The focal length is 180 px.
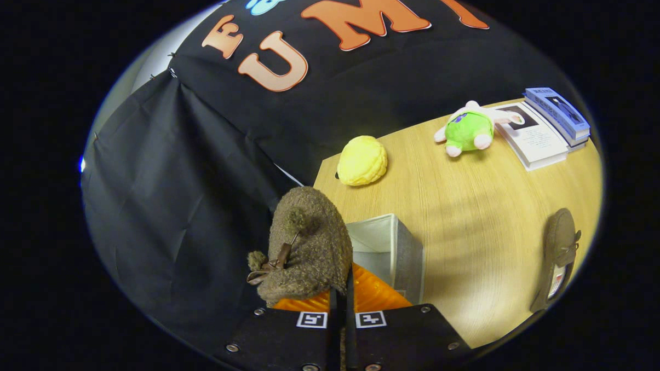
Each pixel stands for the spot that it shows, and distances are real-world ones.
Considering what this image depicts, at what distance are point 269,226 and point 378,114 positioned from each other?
0.862 m

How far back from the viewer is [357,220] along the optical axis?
0.492m

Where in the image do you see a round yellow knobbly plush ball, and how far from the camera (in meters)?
[362,161], 0.495 meters

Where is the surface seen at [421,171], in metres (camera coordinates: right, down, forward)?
(0.247, -0.045, 0.442)

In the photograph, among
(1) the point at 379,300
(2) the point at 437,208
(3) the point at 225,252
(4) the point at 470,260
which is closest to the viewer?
(1) the point at 379,300

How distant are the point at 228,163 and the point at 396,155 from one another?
2.695 feet

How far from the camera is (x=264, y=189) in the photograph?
0.987 metres

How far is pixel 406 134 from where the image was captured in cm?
57.2

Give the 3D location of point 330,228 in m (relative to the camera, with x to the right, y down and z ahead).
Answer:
(0.000, 0.038, 0.135)

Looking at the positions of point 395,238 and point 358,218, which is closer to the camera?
point 395,238

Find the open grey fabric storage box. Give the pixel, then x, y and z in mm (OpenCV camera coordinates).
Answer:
(395, 251), at (74, 88, 185)

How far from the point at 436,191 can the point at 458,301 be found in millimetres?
296

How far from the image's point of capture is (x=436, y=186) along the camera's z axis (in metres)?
0.385

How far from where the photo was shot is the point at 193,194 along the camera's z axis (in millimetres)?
671

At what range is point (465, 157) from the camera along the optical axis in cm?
36.2

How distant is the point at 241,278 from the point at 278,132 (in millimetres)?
892

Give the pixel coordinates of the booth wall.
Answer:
(167, 193)

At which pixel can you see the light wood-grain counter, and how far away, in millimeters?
[480,215], 266 millimeters

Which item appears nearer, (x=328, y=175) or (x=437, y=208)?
(x=437, y=208)

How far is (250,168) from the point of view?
0.920 meters

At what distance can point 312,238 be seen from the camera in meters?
0.126
